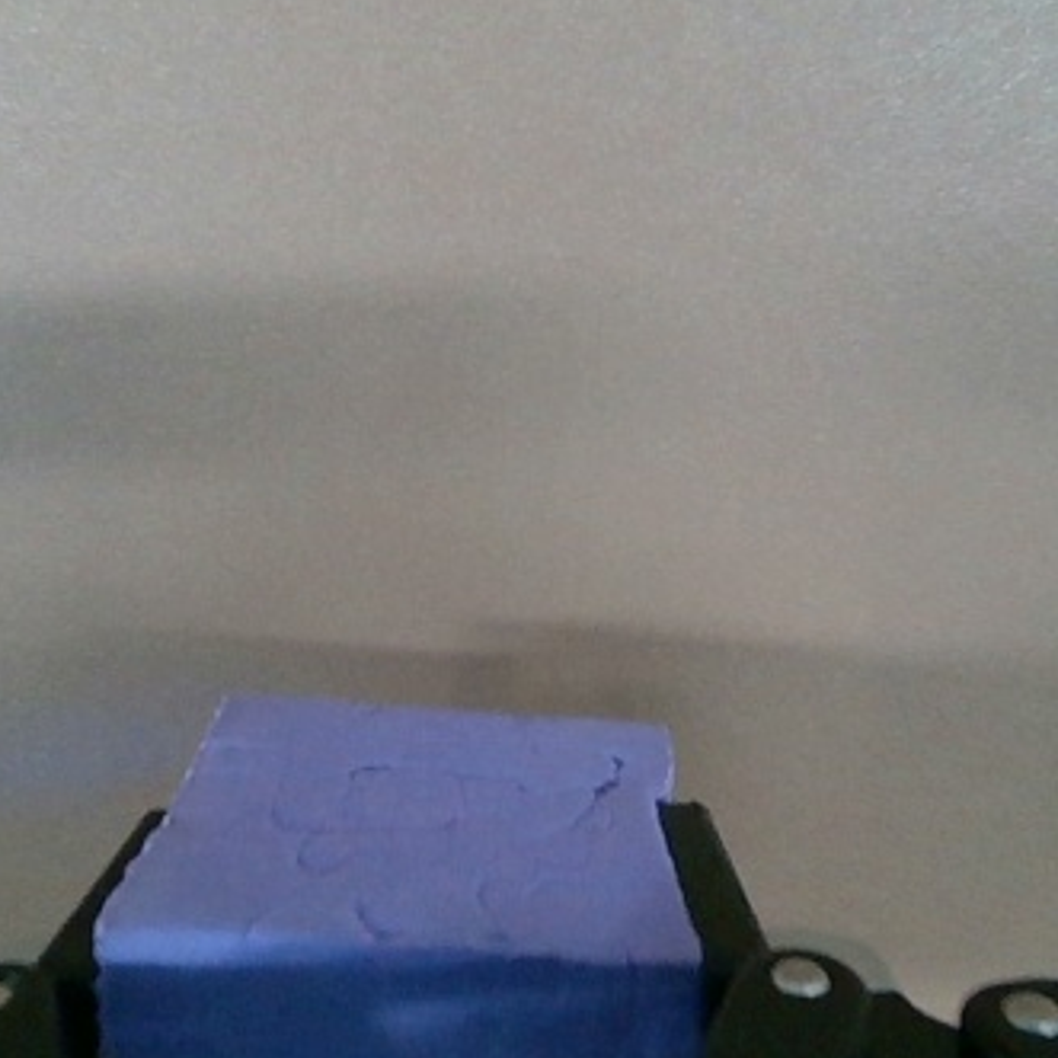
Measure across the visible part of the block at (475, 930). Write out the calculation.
Physical size ~ 5.8 cm
Edges: (97, 930), (692, 930)
Apparent size = 692 - 97 = 595 px
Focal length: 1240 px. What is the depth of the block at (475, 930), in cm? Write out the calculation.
Depth = focal length * physical size / apparent size = 1240 * 5.8 / 595 = 12.1 cm
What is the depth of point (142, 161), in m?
0.212
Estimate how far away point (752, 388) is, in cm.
21.1
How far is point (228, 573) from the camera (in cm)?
22.4
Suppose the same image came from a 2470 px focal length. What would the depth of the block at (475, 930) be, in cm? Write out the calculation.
Depth = focal length * physical size / apparent size = 2470 * 5.8 / 595 = 24.1 cm
